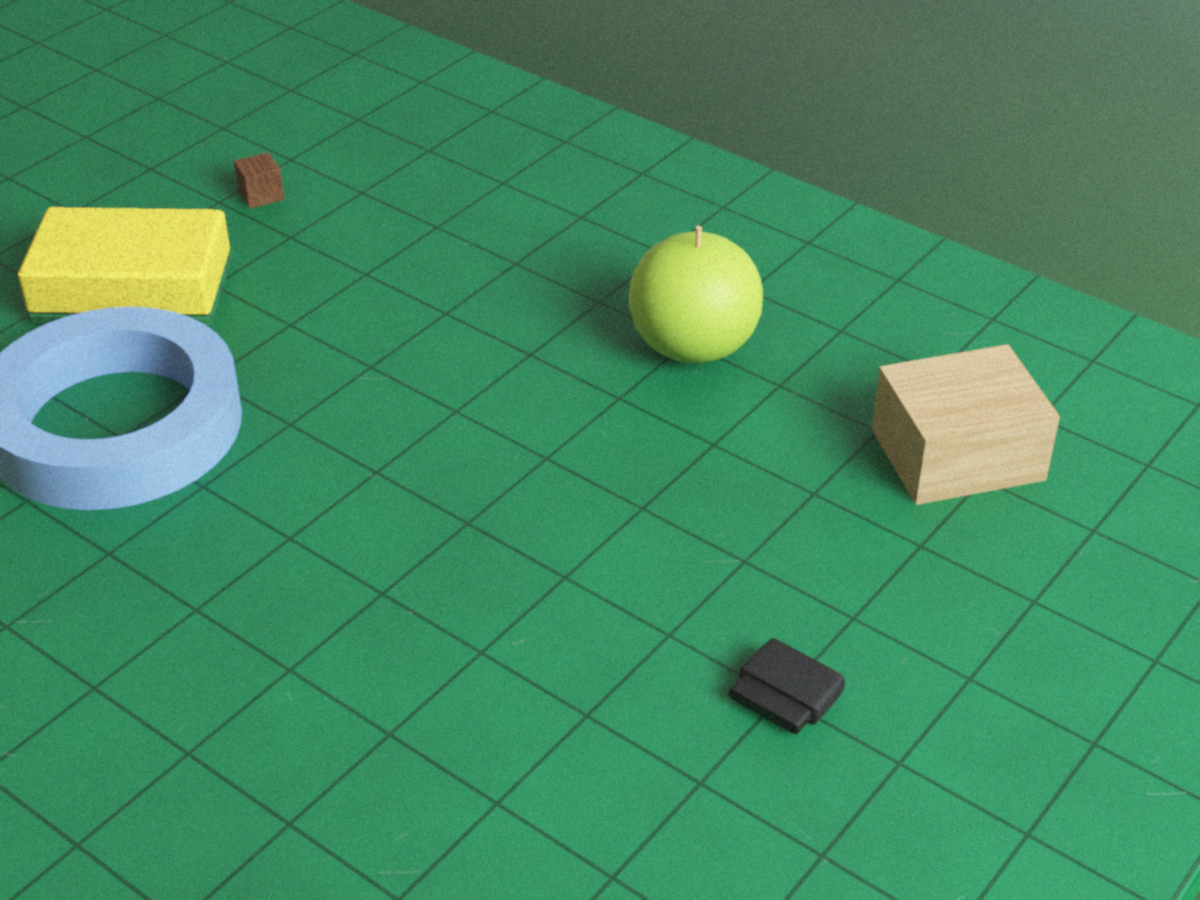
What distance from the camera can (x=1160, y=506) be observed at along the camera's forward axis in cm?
77.7

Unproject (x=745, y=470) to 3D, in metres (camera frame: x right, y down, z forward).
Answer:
(0.063, 0.009, 0.794)

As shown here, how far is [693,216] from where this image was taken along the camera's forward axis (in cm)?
94.2

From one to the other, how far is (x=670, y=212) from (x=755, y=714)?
1.108 feet

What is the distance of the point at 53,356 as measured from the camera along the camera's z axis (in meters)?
0.822

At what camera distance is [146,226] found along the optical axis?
2.889ft

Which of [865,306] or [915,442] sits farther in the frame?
[865,306]

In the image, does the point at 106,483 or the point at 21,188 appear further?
the point at 21,188

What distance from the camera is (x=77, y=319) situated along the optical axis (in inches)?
32.88

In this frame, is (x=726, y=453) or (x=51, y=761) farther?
(x=726, y=453)

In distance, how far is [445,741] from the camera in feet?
2.230

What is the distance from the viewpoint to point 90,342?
0.830m

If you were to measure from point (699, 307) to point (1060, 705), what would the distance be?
237 millimetres

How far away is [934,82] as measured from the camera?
3.572 ft

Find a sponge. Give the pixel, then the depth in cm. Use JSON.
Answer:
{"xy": [126, 262], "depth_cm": 85.8}

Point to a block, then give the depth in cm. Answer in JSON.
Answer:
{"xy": [964, 423], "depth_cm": 76.2}

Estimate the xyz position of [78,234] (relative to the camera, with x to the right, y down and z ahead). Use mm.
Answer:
(-248, -102, 876)

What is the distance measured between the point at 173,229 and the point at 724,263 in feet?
0.875

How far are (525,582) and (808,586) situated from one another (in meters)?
0.114
